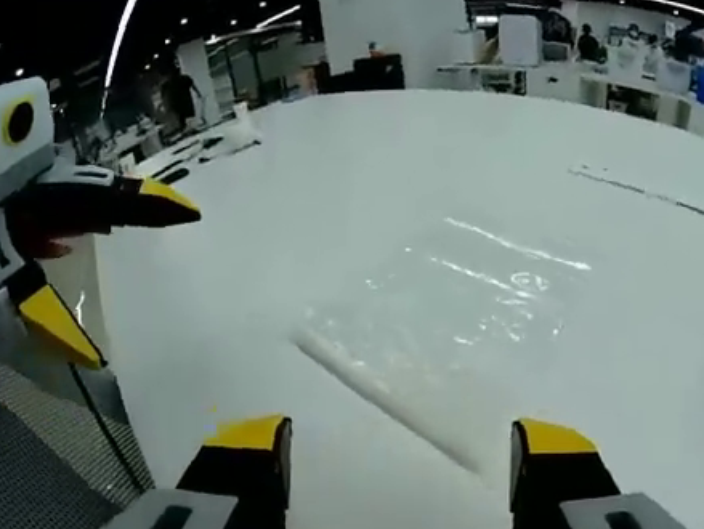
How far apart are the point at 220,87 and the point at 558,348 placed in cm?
579.9

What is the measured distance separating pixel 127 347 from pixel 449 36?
278.1cm

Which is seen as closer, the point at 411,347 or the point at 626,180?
the point at 411,347

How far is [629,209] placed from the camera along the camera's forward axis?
306 mm

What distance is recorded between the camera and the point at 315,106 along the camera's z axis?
4.145 feet

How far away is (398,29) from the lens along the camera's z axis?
6.712ft

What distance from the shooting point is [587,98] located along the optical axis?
1663 mm

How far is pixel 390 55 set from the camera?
2.154 m

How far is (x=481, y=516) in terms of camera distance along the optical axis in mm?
126

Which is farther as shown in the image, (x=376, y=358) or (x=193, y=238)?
(x=193, y=238)

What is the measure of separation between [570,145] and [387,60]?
2090mm

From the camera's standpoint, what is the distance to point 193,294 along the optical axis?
13.27 inches

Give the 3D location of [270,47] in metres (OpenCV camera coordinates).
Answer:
(-1.423, -3.416, 4.489)

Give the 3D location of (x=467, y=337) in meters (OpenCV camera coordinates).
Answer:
(0.080, 0.052, 0.225)

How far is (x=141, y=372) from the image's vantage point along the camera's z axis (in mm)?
255

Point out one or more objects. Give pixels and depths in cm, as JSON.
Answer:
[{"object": "resealable bag", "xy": [436, 295], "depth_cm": 26.7}]

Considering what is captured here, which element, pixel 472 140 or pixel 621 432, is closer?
pixel 621 432

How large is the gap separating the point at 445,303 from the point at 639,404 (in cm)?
16.6
